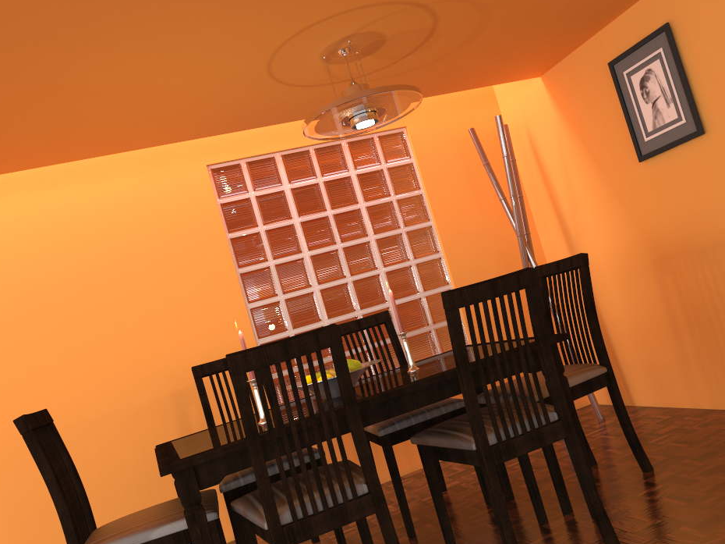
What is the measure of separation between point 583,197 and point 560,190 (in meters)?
0.18

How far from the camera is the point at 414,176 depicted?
3.68m

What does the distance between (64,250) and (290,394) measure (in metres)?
1.22

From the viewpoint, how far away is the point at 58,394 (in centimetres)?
299

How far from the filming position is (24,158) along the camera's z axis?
8.42 feet

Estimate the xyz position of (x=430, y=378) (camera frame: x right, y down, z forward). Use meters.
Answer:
(0.20, 0.30, 1.98)

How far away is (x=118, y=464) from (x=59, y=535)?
0.36 meters

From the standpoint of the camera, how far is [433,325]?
11.7 feet

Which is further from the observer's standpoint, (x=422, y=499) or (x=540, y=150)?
(x=540, y=150)

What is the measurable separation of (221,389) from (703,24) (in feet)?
7.48

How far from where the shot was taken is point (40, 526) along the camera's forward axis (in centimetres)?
289

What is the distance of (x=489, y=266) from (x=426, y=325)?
1.60 ft

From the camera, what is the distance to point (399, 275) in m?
3.57

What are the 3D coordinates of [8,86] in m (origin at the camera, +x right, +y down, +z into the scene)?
(-1.02, -0.53, 1.99)

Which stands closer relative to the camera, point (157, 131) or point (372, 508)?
point (372, 508)

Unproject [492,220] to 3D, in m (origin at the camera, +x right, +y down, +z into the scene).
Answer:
(0.71, -0.28, 3.77)

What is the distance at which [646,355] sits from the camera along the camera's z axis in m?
3.27

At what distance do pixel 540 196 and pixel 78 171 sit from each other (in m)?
2.33

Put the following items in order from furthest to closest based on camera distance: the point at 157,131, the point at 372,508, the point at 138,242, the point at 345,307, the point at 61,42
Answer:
the point at 345,307, the point at 138,242, the point at 157,131, the point at 61,42, the point at 372,508

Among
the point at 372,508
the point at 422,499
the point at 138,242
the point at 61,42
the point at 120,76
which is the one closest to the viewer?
the point at 372,508

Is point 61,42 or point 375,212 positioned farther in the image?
point 375,212

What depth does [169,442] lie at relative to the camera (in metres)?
2.34

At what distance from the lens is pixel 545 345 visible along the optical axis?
1893mm
